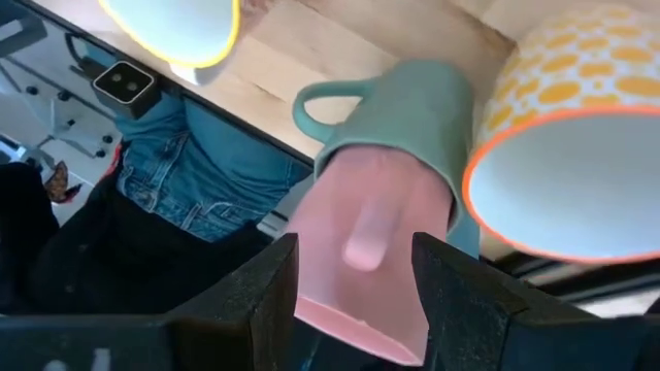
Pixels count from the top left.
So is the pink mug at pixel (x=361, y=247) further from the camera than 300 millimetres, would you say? No.
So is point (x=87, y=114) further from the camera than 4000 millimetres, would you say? No.
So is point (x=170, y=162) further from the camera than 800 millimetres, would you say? No.
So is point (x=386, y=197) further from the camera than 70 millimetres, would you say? Yes.
